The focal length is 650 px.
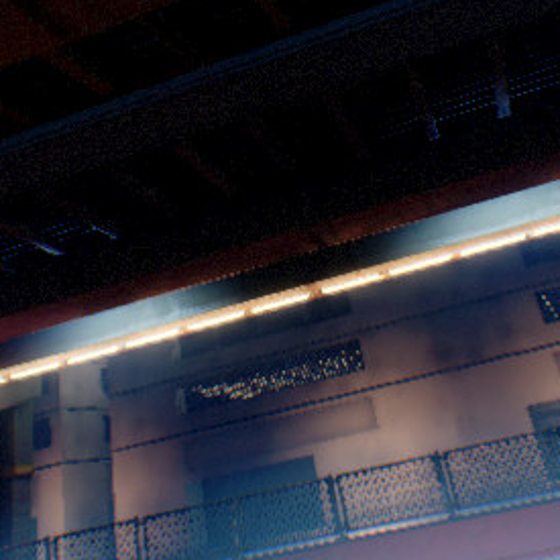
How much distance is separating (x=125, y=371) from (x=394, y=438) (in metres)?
16.6

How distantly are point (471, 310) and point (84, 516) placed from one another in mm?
25652

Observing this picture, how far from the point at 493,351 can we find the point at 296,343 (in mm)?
10761

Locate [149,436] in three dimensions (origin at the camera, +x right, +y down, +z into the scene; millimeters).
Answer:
(-7289, 8371, 40544)

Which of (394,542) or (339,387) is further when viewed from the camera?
(339,387)

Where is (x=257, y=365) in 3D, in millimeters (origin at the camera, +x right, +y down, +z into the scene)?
(-1159, 4484, 39830)

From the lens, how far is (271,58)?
1338 centimetres

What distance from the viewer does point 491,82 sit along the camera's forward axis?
13465 mm

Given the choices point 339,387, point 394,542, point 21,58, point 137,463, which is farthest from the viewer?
point 137,463

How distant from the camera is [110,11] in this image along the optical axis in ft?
24.2

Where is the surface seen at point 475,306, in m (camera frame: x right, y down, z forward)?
(10.48, 1.12, 35.26)

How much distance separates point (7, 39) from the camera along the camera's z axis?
7603mm

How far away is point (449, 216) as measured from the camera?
20.4m

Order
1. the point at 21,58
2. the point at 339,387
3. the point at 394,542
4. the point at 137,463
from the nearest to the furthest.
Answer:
the point at 21,58 → the point at 394,542 → the point at 339,387 → the point at 137,463

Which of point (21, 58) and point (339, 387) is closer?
point (21, 58)

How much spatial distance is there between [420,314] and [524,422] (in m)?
7.14

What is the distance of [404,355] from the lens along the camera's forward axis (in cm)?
3619

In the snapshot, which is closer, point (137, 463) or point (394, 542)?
point (394, 542)

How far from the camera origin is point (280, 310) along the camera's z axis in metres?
40.2

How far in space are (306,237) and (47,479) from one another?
102 feet

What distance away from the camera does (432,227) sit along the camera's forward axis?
20.5 meters

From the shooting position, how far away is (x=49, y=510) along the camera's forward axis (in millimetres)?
41545

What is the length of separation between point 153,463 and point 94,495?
6.24 meters
